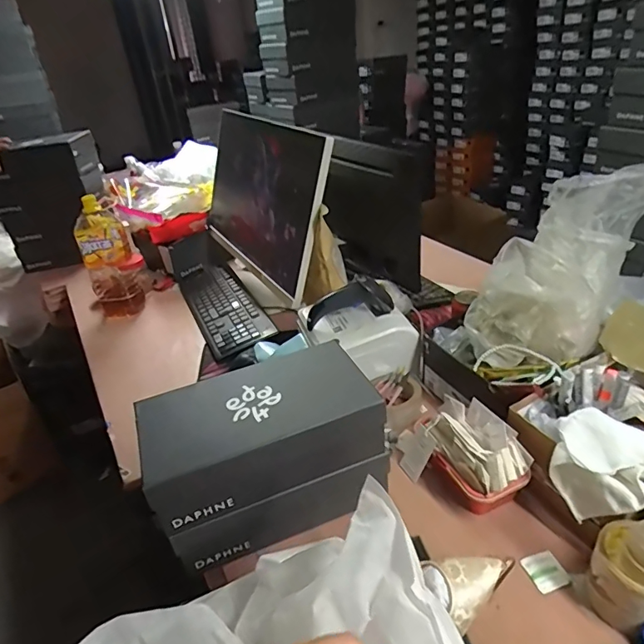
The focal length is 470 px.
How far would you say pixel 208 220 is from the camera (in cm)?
130.1

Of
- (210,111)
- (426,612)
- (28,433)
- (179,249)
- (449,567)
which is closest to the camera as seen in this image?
(426,612)

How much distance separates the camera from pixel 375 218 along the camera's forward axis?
1217 millimetres

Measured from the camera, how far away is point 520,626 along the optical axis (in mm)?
534

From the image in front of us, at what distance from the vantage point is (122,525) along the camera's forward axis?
1.587 m

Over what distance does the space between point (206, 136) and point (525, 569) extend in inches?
103.20

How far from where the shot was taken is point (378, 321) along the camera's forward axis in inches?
33.52

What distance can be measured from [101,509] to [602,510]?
1567mm

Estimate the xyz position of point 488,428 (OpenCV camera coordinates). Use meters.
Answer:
(0.240, 0.154, 0.684)

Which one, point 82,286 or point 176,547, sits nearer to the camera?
point 176,547

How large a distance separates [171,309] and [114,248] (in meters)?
0.202

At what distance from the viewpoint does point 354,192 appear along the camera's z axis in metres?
1.130

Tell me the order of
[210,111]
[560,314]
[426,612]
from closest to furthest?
1. [426,612]
2. [560,314]
3. [210,111]

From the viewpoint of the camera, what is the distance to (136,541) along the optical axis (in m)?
1.557

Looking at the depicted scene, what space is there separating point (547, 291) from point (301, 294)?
0.466 metres

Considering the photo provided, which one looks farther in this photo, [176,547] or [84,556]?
[84,556]

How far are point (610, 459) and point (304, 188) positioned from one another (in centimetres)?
65.2

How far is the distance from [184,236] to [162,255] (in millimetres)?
81

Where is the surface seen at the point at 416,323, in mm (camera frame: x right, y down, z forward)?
(208, 3, 1047)

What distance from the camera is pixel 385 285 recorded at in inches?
40.59

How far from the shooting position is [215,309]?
3.897 ft

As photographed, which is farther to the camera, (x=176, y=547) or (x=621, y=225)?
(x=621, y=225)

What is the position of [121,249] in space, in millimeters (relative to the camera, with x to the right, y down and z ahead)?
(-478, -174, 1134)
